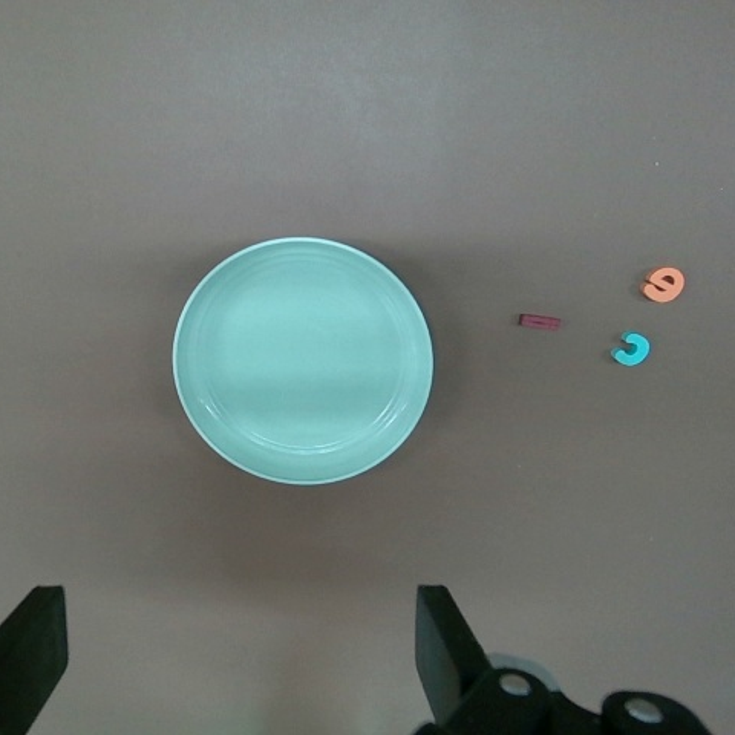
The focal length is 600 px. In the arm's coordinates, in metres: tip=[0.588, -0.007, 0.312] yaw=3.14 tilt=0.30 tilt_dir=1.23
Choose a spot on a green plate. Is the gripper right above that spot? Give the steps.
Green plate: pixel (303, 345)
Where the gripper would land: (307, 308)
Error right in the picture ≈ -0.003 m
Error up in the picture ≈ -0.029 m
Picture right, in the arm's axes = (cos(yaw), sin(yaw)) = (cos(3.14), sin(3.14)) = (-1.000, 0.002)
Picture up, in the arm's axes = (-sin(yaw), cos(yaw)) = (-0.002, -1.000)
Move = error right × picture right + error up × picture up = -0.003 × (-1.000, 0.002) + (-0.029) × (-0.002, -1.000) = (0.003, 0.029) m
Goal = tip + move = (0.588, -0.007) + (0.003, 0.029) = (0.591, 0.022) m
Length of the move = √(0.003² + 0.029²) = 0.029 m
Lined up (within 0.02 m)? 0.029 ≥ 0.02, so no
